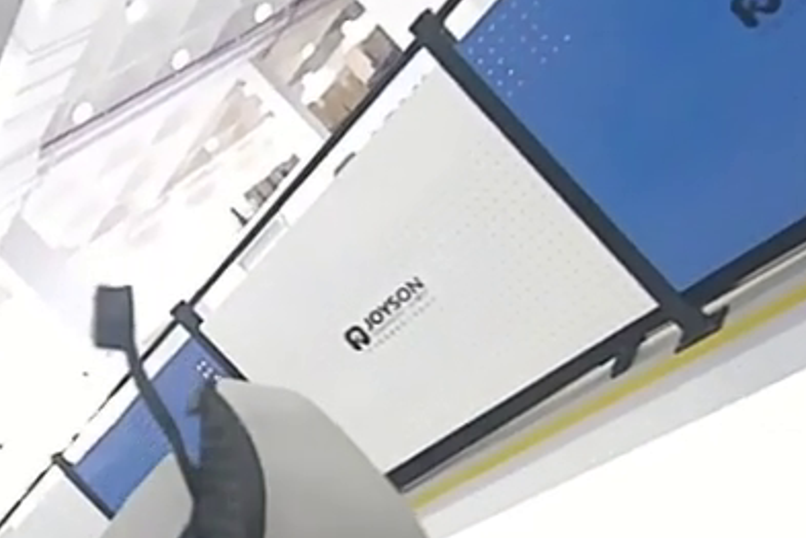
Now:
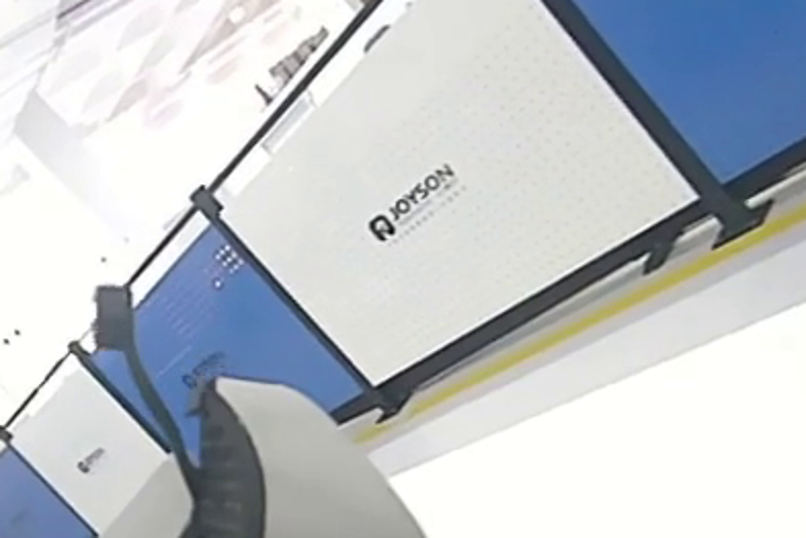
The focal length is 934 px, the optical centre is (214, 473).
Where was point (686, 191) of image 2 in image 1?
[645, 300]
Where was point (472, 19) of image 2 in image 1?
[435, 145]
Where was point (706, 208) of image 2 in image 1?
[666, 315]
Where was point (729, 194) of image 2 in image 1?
[686, 301]
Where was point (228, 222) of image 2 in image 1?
[208, 335]
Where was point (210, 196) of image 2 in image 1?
[189, 310]
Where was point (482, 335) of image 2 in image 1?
[459, 441]
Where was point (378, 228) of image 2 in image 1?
[353, 338]
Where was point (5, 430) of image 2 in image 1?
out of view
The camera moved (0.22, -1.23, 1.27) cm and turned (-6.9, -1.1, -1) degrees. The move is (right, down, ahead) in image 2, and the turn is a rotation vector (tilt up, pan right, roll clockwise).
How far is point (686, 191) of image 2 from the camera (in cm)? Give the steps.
Match in image 1: (645, 300)
Lens distortion: small
Corrected for the turn = (645, 300) rotated by (6.9, 1.1, 1) degrees = (684, 186)
Disparity in y = 186 - 191 = -5 px, too small to triangulate
Estimated depth ≈ 231.0 cm
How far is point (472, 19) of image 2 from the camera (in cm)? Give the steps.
Match in image 1: (435, 145)
Lens distortion: small
Corrected for the turn = (435, 145) rotated by (6.9, 1.1, 1) degrees = (473, 15)
Disparity in y = 15 - 19 = -4 px, too small to triangulate
Estimated depth ≈ 229.7 cm
